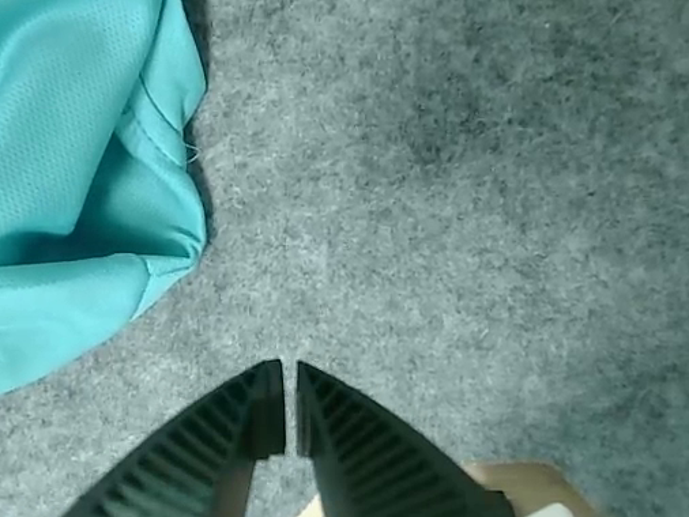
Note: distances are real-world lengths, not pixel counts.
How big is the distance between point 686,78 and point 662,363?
0.329 ft

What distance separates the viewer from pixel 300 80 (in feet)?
0.636

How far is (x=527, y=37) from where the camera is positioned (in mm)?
192

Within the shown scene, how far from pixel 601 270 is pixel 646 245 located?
16mm

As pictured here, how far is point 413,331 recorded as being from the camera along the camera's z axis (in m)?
0.225

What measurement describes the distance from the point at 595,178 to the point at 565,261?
2.9 centimetres

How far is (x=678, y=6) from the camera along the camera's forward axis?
193 mm

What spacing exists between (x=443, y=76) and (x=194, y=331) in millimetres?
122

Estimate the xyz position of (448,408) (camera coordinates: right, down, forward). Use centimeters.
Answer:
(3.9, 5.7, 23.7)

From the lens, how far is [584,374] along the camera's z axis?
23.3 cm

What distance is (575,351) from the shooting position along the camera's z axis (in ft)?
0.754

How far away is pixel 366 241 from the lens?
212mm

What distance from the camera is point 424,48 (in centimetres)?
19.2

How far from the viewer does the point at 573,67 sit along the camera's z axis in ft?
0.644

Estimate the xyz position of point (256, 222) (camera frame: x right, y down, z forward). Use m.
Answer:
(-0.030, -0.012, 0.209)

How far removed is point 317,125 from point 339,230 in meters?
0.036

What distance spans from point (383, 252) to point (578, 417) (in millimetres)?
100

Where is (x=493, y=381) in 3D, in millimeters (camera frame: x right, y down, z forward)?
(55, 46, 233)
